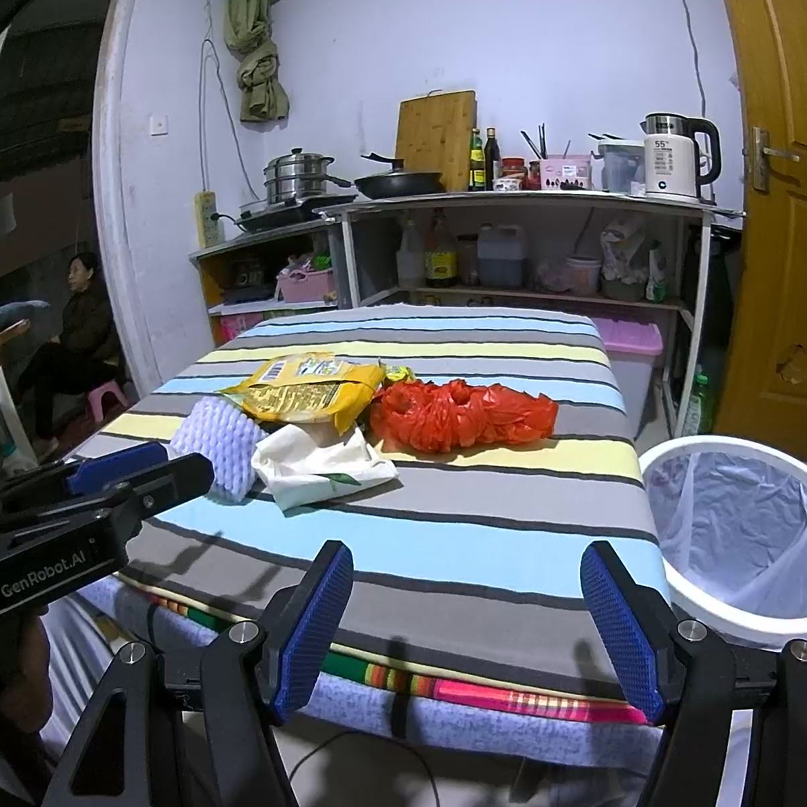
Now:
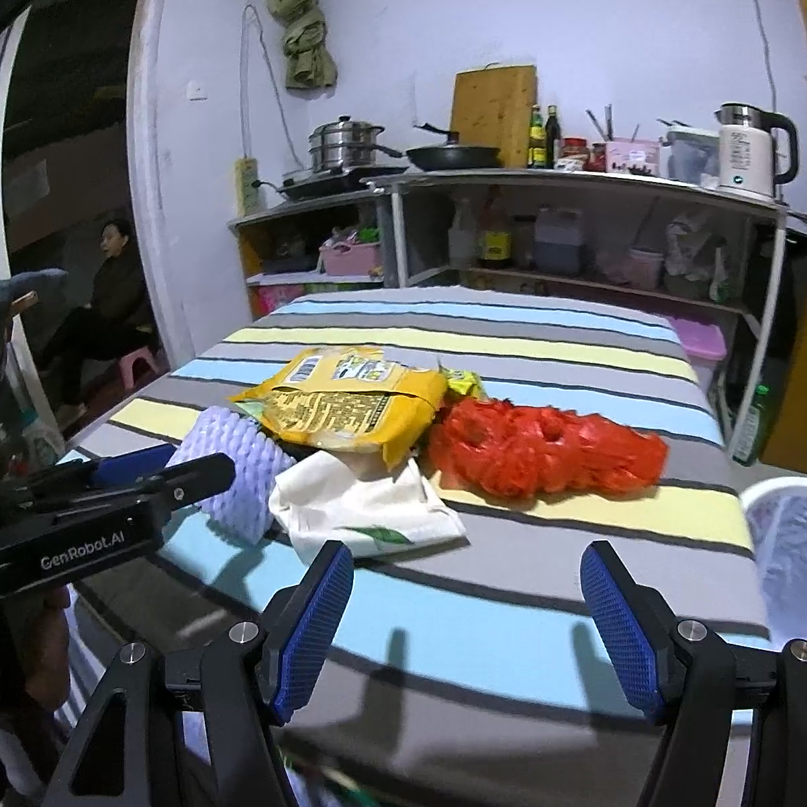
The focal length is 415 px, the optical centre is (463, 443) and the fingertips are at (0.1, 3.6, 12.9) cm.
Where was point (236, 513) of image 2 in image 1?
[225, 475]
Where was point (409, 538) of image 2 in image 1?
[356, 479]
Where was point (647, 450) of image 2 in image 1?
[539, 407]
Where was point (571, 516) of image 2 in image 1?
[482, 463]
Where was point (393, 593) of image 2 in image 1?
[346, 524]
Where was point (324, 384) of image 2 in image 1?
[289, 380]
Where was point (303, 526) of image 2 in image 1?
[278, 474]
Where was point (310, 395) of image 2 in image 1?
[279, 388]
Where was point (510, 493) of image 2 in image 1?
[432, 447]
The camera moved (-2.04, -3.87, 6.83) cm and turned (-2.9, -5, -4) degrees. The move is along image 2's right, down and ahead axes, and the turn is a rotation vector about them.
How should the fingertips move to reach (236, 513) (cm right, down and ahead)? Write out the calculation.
In image 1: (225, 475)
Lens distortion: too large to triangulate
Estimated depth ≈ 19.5 cm
Right of the camera ≈ -12.1 cm
Down from the camera ≈ 3.7 cm
Offset = (right, down, depth) − fingertips = (-12.1, 3.7, 19.5) − (0.1, 3.6, 12.9) = (-12.2, 0.1, 6.6) cm
Is that point where the fingertips would close? no
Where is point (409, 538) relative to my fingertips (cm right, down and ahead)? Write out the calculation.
In image 1: (356, 479)
Lens distortion: small
With the camera's turn undone = (356, 479) rotated by (2.9, 5, 4) degrees = (393, 451)
Disparity in y = 451 − 538 = -87 px
Pixels from centre = 451 − 443 = 8 px
Depth = (focal length × move down − pixels from centre × move ahead) ÷ disparity = (415 × (-3.87) − 8 × 6.83) ÷ (-87) = (-1606.05 − 54.64) ÷ (-87) = -1660.69 ÷ (-87) = 19.1 cm
Right of the camera ≈ -2.6 cm
Down from the camera ≈ 4.5 cm
Offset = (right, down, depth) − fingertips = (-2.6, 4.5, 19.1) − (0.1, 3.6, 12.9) = (-2.7, 0.9, 6.2) cm
Is that point where the fingertips would close? no
